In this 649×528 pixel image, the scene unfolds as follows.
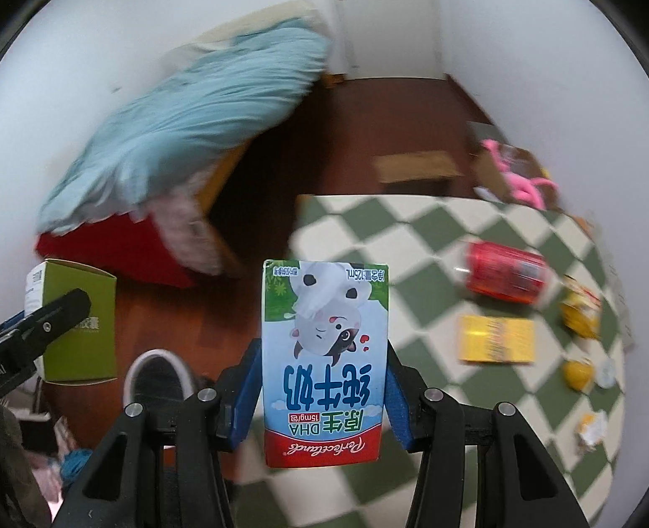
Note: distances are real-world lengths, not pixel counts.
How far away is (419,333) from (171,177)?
23.11 inches

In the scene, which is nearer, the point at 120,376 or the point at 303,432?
the point at 303,432

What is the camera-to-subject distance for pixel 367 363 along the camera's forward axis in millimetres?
97

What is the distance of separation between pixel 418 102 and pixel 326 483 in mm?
2177

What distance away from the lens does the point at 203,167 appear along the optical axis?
1.992 ft

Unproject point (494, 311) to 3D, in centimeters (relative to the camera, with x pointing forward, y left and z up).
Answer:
(28.6, -22.5, -6.0)

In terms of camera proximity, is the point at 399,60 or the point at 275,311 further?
the point at 399,60

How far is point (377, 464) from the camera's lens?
0.22 m

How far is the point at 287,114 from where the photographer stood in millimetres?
872

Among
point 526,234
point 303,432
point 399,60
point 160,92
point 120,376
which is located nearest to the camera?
point 303,432

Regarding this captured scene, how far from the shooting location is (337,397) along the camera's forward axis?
94 mm

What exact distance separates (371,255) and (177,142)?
1.631 ft

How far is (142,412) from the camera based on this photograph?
2.26 inches

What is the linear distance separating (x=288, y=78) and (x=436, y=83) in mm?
1775

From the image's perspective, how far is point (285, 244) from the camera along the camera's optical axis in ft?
3.26

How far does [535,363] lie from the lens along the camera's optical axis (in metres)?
0.23

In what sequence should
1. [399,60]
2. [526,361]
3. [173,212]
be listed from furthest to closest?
[399,60], [173,212], [526,361]

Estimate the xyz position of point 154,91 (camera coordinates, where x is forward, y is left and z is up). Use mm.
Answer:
(1387, 1342, 1397)

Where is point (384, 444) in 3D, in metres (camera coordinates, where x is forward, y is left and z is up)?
(0.233, -0.068, -0.200)

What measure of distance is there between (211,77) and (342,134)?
871 millimetres

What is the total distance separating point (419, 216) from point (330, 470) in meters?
0.38

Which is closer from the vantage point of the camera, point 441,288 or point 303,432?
point 303,432

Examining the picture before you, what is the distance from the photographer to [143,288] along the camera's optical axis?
103.2cm
